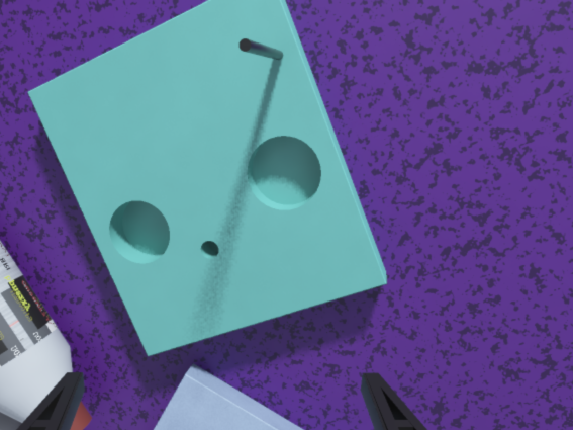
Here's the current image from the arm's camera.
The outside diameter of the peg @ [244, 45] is 0.4 centimeters.
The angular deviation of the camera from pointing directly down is 15°.
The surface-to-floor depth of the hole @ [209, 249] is 1.3 centimeters.
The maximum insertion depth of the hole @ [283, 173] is 1.2 centimeters.
